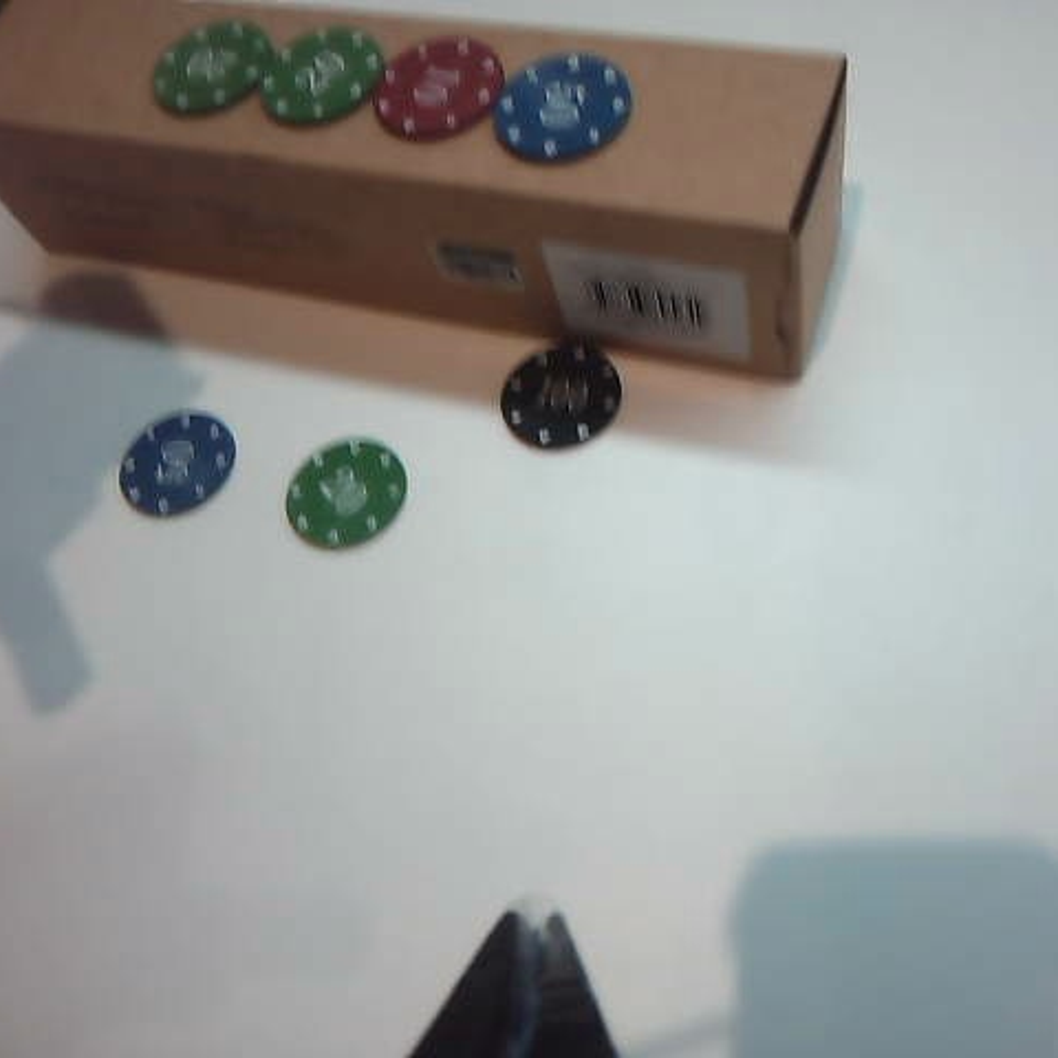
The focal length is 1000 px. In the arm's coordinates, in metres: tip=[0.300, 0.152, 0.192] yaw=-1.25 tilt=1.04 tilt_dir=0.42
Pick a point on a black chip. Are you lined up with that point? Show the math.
Black chip: pixel (560, 395)
Spot straight below the gripper: (705, 1002)
Offset right in the picture ≈ -0.043 m
Offset up in the picture ≈ 0.172 m
Picture right, in the arm's axes = (cos(yaw), sin(yaw)) = (cos(-1.25), sin(-1.25)) = (0.315, -0.949)
Picture up, in the arm's axes = (-sin(yaw), cos(yaw)) = (0.949, 0.315)
Move = offset right × picture right + offset up × picture up = -0.043 × (0.315, -0.949) + 0.172 × (0.949, 0.315) = (0.150, 0.095) m
Goal = tip + move = (0.300, 0.152) + (0.150, 0.095) = (0.450, 0.247) m
Length of the move = √(0.150² + 0.095²) = 0.178 m
Lined up (within 0.02 m)? 0.178 ≥ 0.02, so no
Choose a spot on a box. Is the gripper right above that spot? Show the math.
Box: pixel (684, 241)
Spot straight below the gripper: (705, 1002)
Offset right in the picture ≈ 0.004 m
Offset up in the picture ≈ 0.179 m
Picture right, in the arm's axes = (cos(yaw), sin(yaw)) = (cos(-1.25), sin(-1.25)) = (0.315, -0.949)
Picture up, in the arm's axes = (-sin(yaw), cos(yaw)) = (0.949, 0.315)
Move = offset right × picture right + offset up × picture up = 0.004 × (0.315, -0.949) + 0.179 × (0.949, 0.315) = (0.171, 0.053) m
Goal = tip + move = (0.300, 0.152) + (0.171, 0.053) = (0.471, 0.205) m
Length of the move = √(0.171² + 0.053²) = 0.179 m
Lined up (within 0.02 m)? 0.179 ≥ 0.02, so no
